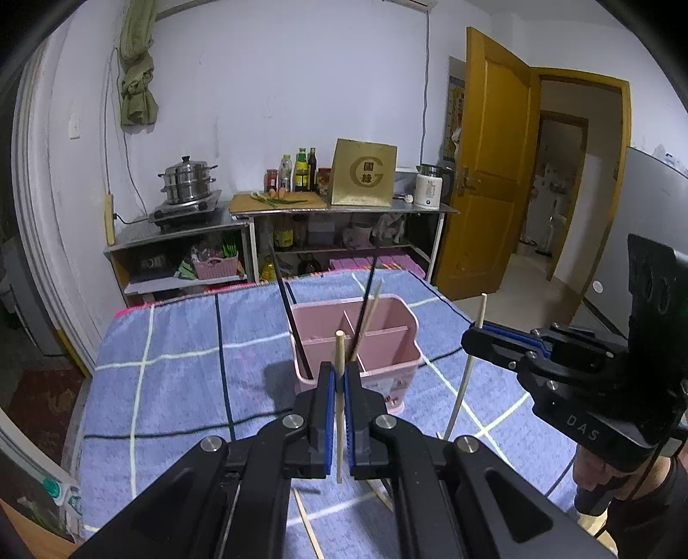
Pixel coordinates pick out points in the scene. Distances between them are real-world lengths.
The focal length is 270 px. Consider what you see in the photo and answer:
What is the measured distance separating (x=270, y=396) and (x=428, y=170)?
50.91 inches

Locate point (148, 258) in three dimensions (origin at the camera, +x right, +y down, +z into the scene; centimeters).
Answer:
(-97.6, -21.5, 106.7)

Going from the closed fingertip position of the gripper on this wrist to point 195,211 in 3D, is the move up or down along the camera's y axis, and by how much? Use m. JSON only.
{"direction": "up", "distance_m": 0.422}

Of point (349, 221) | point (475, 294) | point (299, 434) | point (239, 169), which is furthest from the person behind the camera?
point (475, 294)

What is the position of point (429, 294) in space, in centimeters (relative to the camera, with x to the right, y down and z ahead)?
(21.3, -1.6, 61.3)

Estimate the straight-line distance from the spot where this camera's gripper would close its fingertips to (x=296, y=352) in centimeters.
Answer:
16.6

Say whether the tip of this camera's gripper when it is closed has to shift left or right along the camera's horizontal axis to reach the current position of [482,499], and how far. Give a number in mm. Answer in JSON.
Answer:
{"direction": "right", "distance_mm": 34}

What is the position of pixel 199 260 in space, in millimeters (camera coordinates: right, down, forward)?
(-665, -189, 1106)

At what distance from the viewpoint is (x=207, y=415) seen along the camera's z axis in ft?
1.030

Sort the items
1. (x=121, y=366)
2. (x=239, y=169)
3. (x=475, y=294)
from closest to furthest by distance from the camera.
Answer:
(x=121, y=366)
(x=239, y=169)
(x=475, y=294)

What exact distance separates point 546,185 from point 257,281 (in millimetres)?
3953

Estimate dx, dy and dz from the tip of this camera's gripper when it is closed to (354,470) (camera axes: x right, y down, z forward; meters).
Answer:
(0.004, 0.015, -0.064)

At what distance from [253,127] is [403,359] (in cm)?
147.6

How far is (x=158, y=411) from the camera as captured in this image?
29.9 centimetres

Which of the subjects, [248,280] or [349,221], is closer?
[248,280]

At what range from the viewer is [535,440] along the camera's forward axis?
0.286 m

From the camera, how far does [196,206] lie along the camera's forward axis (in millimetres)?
983

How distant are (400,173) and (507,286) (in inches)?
63.35

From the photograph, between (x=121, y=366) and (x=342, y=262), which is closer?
(x=121, y=366)

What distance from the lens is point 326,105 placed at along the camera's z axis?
1.233 m

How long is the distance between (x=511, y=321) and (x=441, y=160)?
130.8 centimetres

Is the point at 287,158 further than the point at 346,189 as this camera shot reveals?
Yes

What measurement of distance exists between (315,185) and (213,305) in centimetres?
115.8

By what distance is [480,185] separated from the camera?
137.8cm

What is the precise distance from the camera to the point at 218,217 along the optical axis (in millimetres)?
1073

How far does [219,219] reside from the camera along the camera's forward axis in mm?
1057

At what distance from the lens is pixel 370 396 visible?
9.7cm
